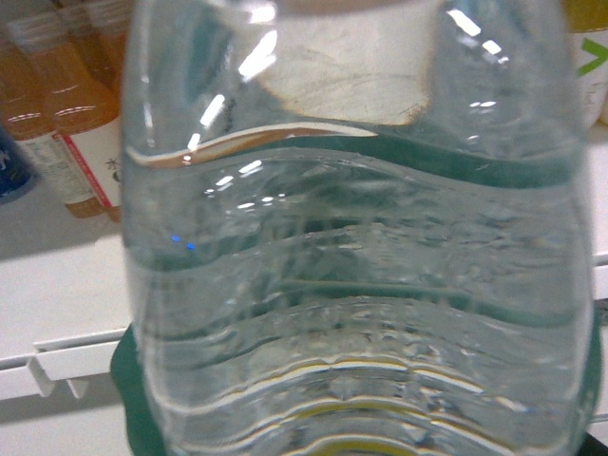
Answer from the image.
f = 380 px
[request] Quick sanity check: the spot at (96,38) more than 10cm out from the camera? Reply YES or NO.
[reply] YES
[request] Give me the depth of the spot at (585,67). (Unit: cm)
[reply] ~33.3cm
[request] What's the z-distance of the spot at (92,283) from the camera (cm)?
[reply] ~34.5cm
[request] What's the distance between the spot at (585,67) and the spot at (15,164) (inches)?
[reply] ~26.8in
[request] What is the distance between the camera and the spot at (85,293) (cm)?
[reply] ~33.7cm
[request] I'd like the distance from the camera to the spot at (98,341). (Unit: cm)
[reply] ~29.6cm
